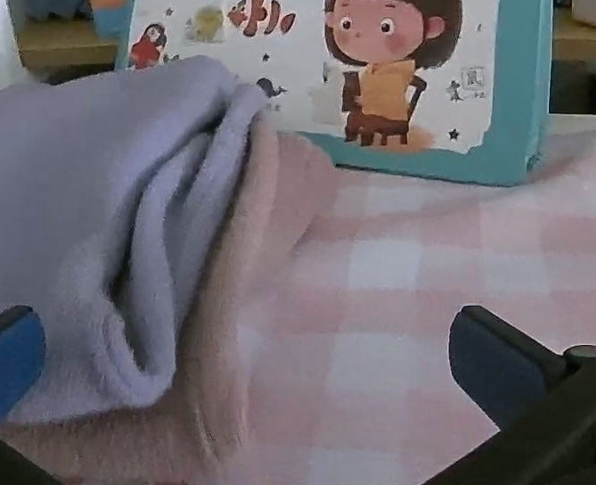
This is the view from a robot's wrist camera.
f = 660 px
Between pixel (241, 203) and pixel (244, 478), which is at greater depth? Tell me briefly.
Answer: Farther: pixel (241, 203)
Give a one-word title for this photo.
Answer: Fabrics
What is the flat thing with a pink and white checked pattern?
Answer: It is a checked cloth covering the surface.
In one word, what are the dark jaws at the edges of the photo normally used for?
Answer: Gripping
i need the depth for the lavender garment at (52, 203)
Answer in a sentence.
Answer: The depth is 210 millimetres.
